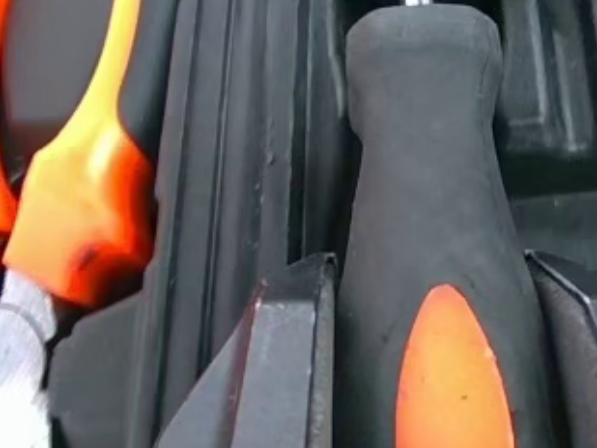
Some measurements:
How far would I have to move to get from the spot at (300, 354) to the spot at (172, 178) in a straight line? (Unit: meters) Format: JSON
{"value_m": 0.047}
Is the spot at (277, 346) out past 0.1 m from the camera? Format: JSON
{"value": false}
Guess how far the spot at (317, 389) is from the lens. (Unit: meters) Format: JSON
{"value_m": 0.068}
